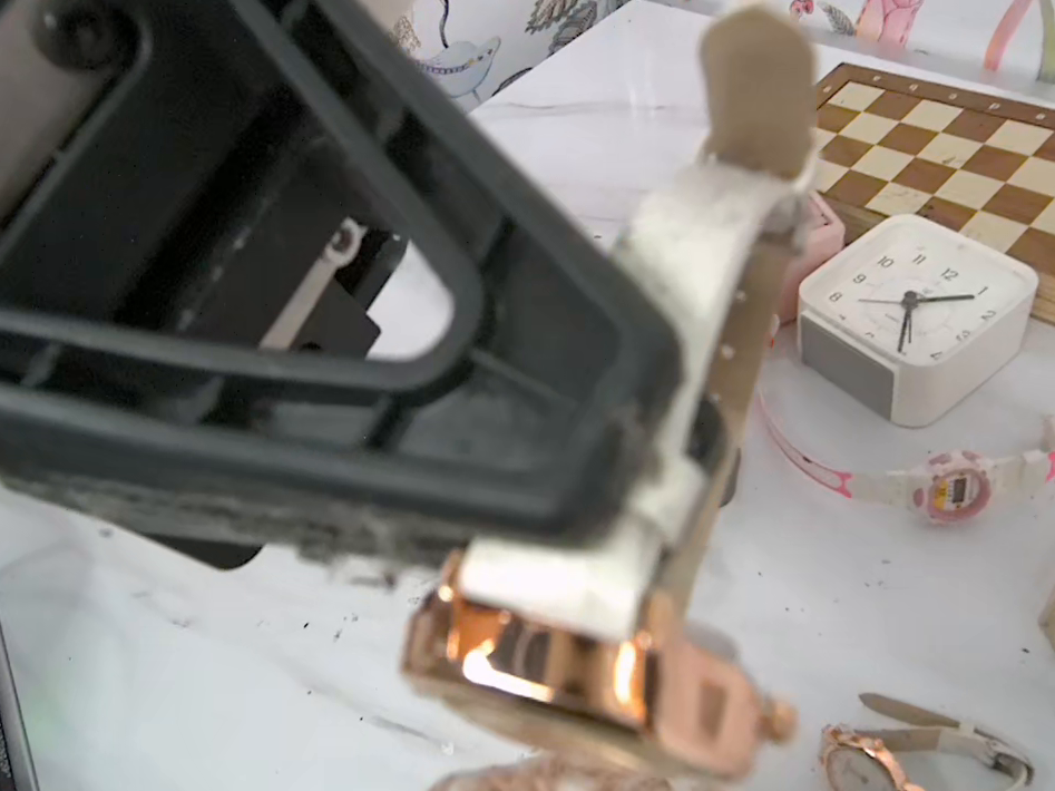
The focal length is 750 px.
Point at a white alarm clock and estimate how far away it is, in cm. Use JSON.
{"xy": [914, 310], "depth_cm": 37.3}
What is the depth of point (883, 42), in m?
0.61
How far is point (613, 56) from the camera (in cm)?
67.6
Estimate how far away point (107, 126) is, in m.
0.07
